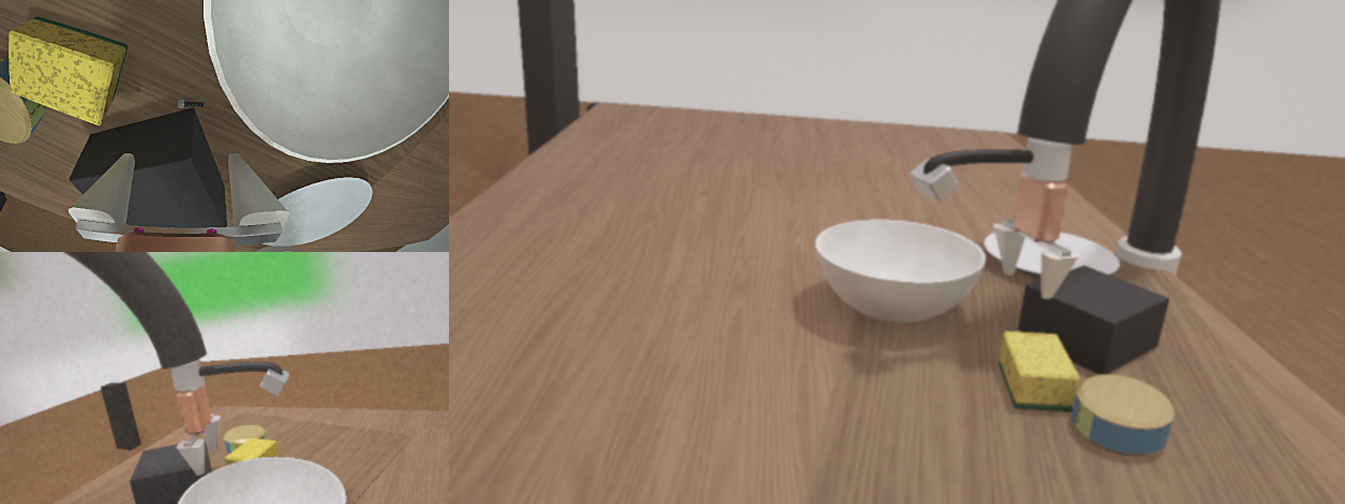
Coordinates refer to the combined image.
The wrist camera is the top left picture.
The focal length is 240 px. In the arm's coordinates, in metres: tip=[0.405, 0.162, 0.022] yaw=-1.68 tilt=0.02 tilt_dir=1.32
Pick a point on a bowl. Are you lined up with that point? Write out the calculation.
Bowl: pixel (340, 3)
Spot straight below the gripper: (185, 103)
Gap right in the image ≈ 0.117 m
Gap up in the image ≈ 0.095 m
Image right, in the arm's axes = (cos(yaw), sin(yaw)) = (cos(-1.68), sin(-1.68)) = (-0.109, -0.994)
Image up, in the arm's axes = (-sin(yaw), cos(yaw)) = (0.994, -0.109)
Move = gap right · image right + gap up · image up = 0.117 · (-0.109, -0.994) + 0.095 · (0.994, -0.109) = (0.082, -0.127) m
Target = tip + move = (0.405, 0.162) + (0.082, -0.127) = (0.487, 0.035) m
Length of the move = √(0.082² + (-0.127)²) = 0.151 m
Lined up (within 0.02 m)? 0.151 ≥ 0.02, so no
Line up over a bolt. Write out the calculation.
Bolt: pixel (194, 104)
Spot straight below the gripper: (185, 103)
Gap right in the image ≈ 0.008 m
Gap up in the image ≈ 0.003 m
Image right, in the arm's axes = (cos(yaw), sin(yaw)) = (cos(-1.68), sin(-1.68)) = (-0.109, -0.994)
Image up, in the arm's axes = (-sin(yaw), cos(yaw)) = (0.994, -0.109)
Move = gap right · image right + gap up · image up = 0.008 · (-0.109, -0.994) + 0.003 · (0.994, -0.109) = (0.002, -0.008) m
Target = tip + move = (0.405, 0.162) + (0.002, -0.008) = (0.407, 0.154) m
Length of the move = √(0.002² + (-0.008)²) = 0.008 m
Lined up already (within 0.02 m)? 0.008 < 0.02, so yes
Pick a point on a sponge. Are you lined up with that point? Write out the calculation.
Sponge: pixel (65, 68)
Spot straight below the gripper: (185, 103)
Gap right in the image ≈ -0.079 m
Gap up in the image ≈ 0.056 m
Image right, in the arm's axes = (cos(yaw), sin(yaw)) = (cos(-1.68), sin(-1.68)) = (-0.109, -0.994)
Image up, in the arm's axes = (-sin(yaw), cos(yaw)) = (0.994, -0.109)
Move = gap right · image right + gap up · image up = -0.079 · (-0.109, -0.994) + 0.056 · (0.994, -0.109) = (0.064, 0.072) m
Target = tip + move = (0.405, 0.162) + (0.064, 0.072) = (0.469, 0.234) m
Length of the move = √(0.064² + 0.072²) = 0.096 m
Lined up (within 0.02 m)? 0.096 ≥ 0.02, so no
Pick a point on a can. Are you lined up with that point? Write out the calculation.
Can: pixel (2, 104)
Spot straight below the gripper: (185, 103)
Gap right in the image ≈ -0.163 m
Gap up in the image ≈ 0.024 m
Image right, in the arm's axes = (cos(yaw), sin(yaw)) = (cos(-1.68), sin(-1.68)) = (-0.109, -0.994)
Image up, in the arm's axes = (-sin(yaw), cos(yaw)) = (0.994, -0.109)
Move = gap right · image right + gap up · image up = -0.163 · (-0.109, -0.994) + 0.024 · (0.994, -0.109) = (0.042, 0.159) m
Target = tip + move = (0.405, 0.162) + (0.042, 0.159) = (0.447, 0.321) m
Length of the move = √(0.042² + 0.159²) = 0.164 m
Lined up (within 0.02 m)? 0.164 ≥ 0.02, so no
